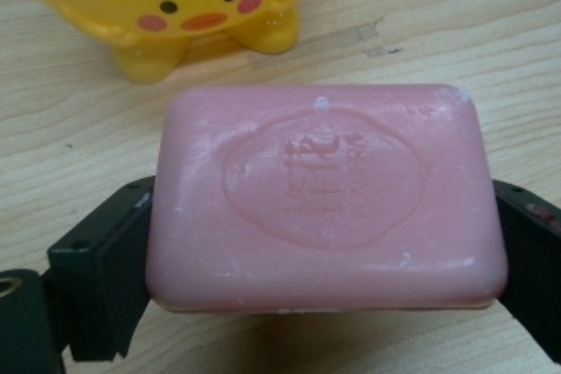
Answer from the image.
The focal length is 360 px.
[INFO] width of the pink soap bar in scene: 4.9 centimeters
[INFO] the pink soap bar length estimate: 7.4 centimeters
